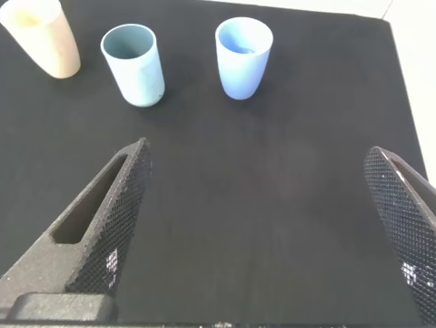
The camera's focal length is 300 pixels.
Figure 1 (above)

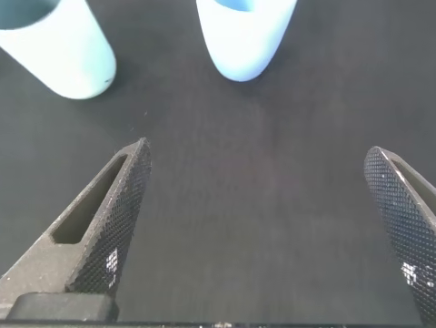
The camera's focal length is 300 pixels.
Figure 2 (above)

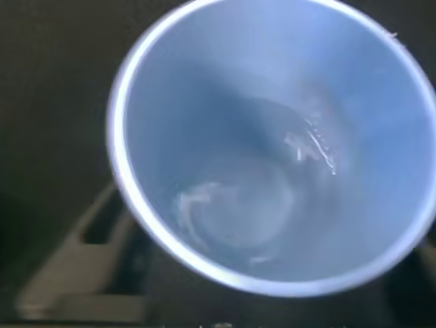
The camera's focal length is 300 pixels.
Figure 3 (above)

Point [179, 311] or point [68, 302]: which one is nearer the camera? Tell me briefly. Point [68, 302] is closer to the camera.
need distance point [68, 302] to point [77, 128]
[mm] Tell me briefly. It's about 135 mm.
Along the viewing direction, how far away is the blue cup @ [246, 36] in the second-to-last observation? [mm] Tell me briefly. 215 mm, roughly.
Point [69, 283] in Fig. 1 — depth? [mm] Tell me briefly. Point [69, 283] in Fig. 1 sits about 70 mm away.
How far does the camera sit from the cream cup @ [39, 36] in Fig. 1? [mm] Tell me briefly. Close to 422 mm.
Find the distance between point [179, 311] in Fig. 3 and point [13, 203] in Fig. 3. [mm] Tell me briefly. Close to 105 mm.
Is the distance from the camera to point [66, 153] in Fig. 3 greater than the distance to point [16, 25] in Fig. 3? no
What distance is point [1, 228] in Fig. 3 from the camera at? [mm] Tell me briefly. Looks like 159 mm.
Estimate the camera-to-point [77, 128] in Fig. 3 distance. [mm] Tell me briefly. Roughly 179 mm.
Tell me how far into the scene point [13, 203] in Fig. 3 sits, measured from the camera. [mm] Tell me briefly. It's roughly 163 mm from the lens.
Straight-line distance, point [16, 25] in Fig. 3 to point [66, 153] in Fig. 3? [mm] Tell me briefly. My estimate is 102 mm.
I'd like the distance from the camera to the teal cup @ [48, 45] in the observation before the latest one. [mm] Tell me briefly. I'd say 210 mm.
